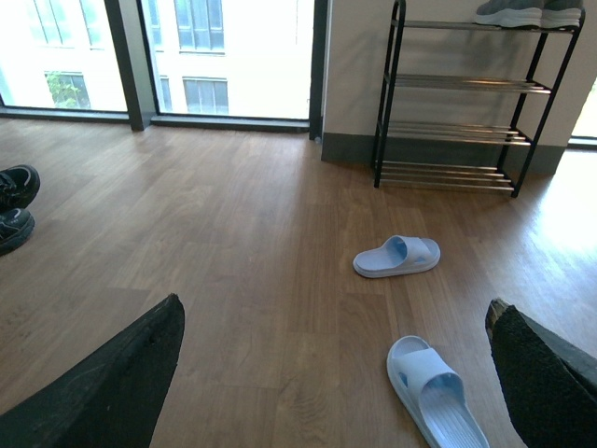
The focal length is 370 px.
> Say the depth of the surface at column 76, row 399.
about 62 millimetres
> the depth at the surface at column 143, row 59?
about 1806 millimetres
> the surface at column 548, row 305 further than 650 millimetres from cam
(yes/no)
yes
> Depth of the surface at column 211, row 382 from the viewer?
about 647 millimetres
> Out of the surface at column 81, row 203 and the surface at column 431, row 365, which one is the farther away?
the surface at column 81, row 203
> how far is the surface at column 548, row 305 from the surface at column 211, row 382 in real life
about 729 millimetres
